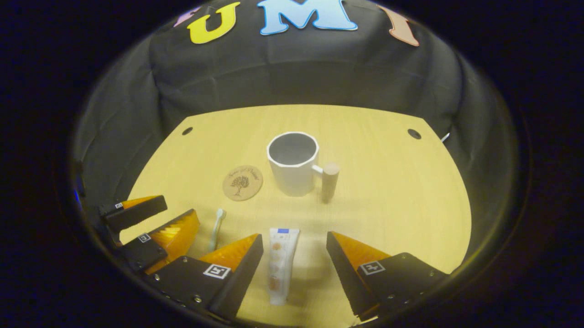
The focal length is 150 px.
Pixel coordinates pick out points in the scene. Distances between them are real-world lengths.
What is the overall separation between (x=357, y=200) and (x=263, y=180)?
0.666 ft

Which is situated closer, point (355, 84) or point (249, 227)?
point (249, 227)

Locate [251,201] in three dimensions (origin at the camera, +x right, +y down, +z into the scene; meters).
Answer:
(-0.083, 0.077, 0.284)

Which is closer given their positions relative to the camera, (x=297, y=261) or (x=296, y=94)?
(x=297, y=261)

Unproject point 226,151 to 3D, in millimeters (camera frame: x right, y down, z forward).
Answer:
(-188, -52, 386)

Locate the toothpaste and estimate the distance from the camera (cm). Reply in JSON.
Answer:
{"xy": [279, 263], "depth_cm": 19.2}

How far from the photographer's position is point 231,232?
240 millimetres

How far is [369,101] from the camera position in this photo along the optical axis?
18.23 inches

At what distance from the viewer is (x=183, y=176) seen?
0.340 meters

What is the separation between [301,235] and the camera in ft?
0.761

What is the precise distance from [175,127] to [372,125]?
1044mm

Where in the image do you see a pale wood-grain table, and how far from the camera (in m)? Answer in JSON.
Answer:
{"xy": [393, 192], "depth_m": 0.258}

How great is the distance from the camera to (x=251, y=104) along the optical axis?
57.7 centimetres

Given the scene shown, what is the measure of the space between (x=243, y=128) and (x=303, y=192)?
0.324 metres

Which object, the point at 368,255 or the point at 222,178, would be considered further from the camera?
the point at 222,178

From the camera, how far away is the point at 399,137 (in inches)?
14.04

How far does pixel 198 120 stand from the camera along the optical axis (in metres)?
0.555

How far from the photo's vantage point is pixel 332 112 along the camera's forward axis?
0.465m

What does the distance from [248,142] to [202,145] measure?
0.578 ft
